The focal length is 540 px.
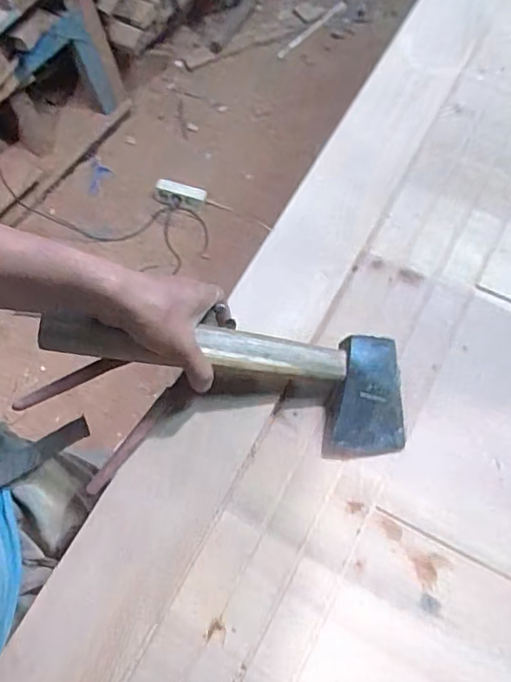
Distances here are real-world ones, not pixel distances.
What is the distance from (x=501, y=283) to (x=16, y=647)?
610 mm

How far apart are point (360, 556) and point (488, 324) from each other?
290mm

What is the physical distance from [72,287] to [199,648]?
32.1 centimetres

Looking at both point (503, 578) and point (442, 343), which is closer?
point (503, 578)

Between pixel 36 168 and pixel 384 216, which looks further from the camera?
pixel 36 168

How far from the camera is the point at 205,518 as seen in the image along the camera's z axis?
0.485 m

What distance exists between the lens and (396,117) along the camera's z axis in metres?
0.752

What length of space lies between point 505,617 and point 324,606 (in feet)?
0.515

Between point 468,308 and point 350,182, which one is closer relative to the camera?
point 468,308

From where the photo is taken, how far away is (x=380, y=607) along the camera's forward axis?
46.3cm

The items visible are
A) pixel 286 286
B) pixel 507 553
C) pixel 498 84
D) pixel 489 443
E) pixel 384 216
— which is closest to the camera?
pixel 507 553

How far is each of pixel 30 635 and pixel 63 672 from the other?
41 mm

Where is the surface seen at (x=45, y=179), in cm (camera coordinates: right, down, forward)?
(-67.8, -51.1, 173.2)

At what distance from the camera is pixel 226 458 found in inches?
20.24

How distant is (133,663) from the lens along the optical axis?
16.57 inches

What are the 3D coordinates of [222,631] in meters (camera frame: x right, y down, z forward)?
(-0.029, 0.253, 0.441)

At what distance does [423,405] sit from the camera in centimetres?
56.0

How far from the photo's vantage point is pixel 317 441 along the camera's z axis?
1.737 feet

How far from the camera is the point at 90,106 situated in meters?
1.773

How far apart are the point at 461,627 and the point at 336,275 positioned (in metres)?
0.371

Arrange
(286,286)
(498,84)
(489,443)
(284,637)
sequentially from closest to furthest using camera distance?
(284,637), (489,443), (286,286), (498,84)

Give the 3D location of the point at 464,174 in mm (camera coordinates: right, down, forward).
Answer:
(256, -201, 728)

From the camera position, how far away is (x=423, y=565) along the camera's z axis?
1.585 ft
